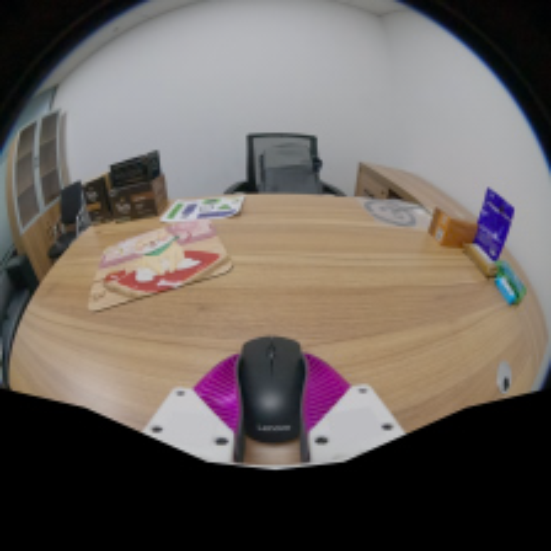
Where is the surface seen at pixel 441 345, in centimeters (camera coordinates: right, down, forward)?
(21.9, 9.4, 20.8)

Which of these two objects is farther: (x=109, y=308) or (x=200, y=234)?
(x=200, y=234)

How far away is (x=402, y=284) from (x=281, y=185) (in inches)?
35.43

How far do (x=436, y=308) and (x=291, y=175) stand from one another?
0.988 metres

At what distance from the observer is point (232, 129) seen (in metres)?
1.312

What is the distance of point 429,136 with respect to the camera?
3.002ft

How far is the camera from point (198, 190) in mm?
1612

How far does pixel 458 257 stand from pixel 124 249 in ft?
2.479

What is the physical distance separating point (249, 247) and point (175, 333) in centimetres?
19.5

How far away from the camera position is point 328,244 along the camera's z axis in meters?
0.378

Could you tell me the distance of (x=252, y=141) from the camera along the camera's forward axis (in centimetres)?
109.1

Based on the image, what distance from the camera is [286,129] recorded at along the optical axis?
1330mm

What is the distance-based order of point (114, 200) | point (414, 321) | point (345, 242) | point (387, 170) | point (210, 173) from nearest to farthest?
1. point (414, 321)
2. point (345, 242)
3. point (114, 200)
4. point (387, 170)
5. point (210, 173)

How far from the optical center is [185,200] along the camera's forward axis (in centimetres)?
55.3

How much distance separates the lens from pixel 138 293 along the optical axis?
0.269m

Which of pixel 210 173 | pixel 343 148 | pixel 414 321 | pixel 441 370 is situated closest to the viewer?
pixel 441 370

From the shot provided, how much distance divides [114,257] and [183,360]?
0.964 ft

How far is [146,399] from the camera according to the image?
0.522 feet

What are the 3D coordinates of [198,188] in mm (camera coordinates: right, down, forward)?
(-642, -714, 1596)

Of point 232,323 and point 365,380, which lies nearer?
point 365,380

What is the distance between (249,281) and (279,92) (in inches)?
61.70

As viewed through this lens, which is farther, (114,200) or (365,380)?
(114,200)

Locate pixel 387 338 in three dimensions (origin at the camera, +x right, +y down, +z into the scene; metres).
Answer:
(0.134, 0.076, 0.226)
